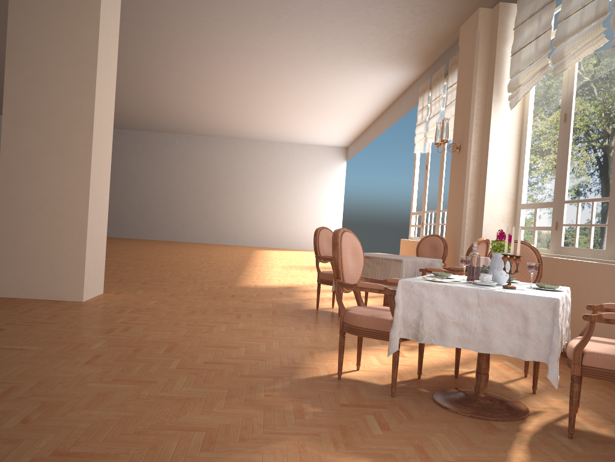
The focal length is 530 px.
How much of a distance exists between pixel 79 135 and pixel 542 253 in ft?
15.5

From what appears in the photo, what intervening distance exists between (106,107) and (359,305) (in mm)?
3822

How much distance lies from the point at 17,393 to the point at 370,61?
8.52 m

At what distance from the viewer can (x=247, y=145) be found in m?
20.0

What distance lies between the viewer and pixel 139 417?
96.0 inches

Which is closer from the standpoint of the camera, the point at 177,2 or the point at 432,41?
the point at 177,2

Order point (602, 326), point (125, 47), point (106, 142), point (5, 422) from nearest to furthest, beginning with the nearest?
point (5, 422)
point (602, 326)
point (106, 142)
point (125, 47)

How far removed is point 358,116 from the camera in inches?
573

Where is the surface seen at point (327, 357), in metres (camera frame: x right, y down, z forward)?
(0.14, 0.86, 3.80)

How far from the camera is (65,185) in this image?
538cm

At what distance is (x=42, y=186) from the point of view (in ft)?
17.6

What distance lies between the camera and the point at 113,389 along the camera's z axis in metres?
2.80

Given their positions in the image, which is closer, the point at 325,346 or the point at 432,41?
the point at 325,346

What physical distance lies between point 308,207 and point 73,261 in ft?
49.5

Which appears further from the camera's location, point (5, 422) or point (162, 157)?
point (162, 157)

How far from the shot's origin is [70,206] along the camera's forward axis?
5.38 meters

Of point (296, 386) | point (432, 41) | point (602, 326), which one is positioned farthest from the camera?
point (432, 41)

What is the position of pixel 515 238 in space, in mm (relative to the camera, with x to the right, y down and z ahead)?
(2234, 11, 5716)

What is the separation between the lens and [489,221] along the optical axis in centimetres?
575

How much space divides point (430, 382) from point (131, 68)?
1023 centimetres

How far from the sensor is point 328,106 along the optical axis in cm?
1365

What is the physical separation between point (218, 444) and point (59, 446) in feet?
2.03

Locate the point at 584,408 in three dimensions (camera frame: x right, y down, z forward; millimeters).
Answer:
(1583, 973, 3041)
